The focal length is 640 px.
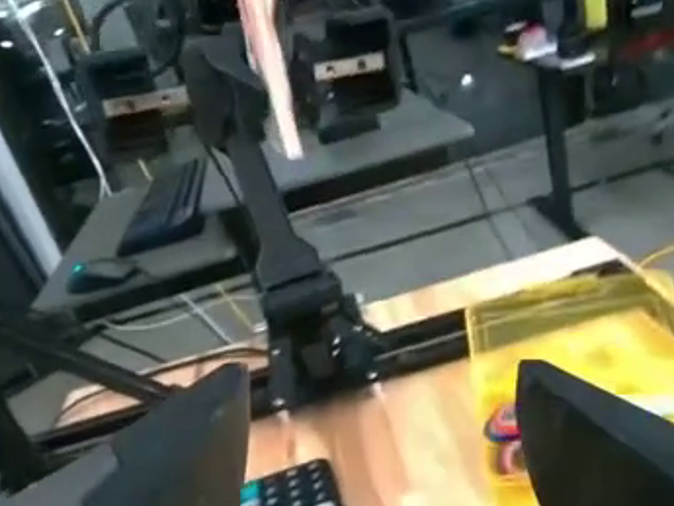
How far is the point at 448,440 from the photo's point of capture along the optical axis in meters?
0.59

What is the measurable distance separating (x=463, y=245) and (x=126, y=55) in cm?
265.1

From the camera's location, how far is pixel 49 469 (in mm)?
699

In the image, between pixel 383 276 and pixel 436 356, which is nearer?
pixel 436 356

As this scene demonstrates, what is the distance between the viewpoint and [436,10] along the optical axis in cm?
348.2

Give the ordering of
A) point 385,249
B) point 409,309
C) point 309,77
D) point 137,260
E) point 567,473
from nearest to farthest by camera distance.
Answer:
point 567,473 → point 309,77 → point 409,309 → point 137,260 → point 385,249

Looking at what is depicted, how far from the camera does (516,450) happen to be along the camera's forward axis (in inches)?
21.48

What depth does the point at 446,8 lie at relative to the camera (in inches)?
136.73

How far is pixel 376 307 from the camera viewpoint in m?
0.85

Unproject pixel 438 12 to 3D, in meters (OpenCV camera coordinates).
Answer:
(0.546, -1.289, 3.455)

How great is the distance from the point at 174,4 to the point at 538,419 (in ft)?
1.42

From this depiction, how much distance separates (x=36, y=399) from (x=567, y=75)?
2475mm

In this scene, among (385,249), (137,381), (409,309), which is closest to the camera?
(137,381)

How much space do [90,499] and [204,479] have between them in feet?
0.06

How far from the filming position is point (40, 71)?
11.349 ft

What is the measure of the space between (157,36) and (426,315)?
516mm

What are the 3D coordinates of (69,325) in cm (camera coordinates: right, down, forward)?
(-43.0, 11.6, 100.9)

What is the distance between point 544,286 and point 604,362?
0.12 metres

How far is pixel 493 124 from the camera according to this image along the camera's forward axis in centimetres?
368.1

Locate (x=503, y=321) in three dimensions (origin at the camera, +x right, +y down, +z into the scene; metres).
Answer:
(0.187, 0.077, 0.714)

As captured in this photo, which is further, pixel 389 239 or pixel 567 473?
pixel 389 239

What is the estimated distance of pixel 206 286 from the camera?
103.7cm

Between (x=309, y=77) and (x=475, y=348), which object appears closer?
(x=309, y=77)
